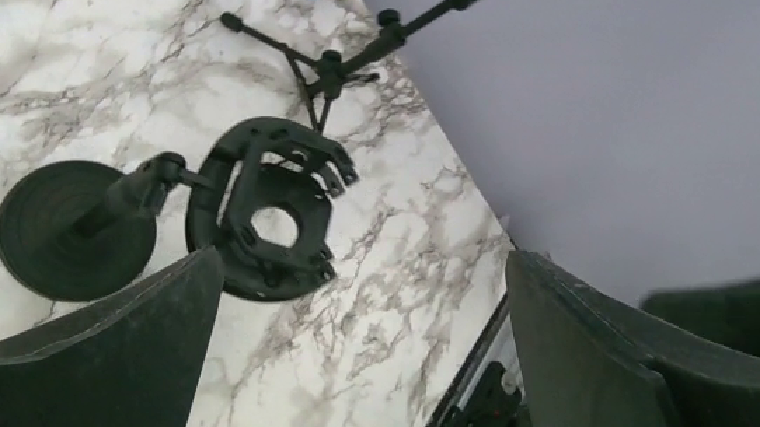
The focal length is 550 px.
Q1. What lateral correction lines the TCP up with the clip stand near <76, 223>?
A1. For the clip stand near <76, 223>: 23cm to the left.

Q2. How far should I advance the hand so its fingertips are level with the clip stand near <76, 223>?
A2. About 16cm, forward only.

